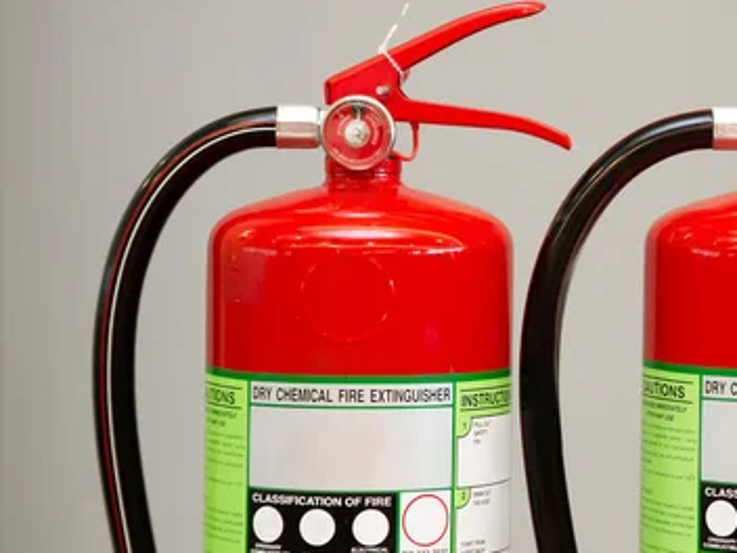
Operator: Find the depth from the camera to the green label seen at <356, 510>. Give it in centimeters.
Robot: 126 centimeters
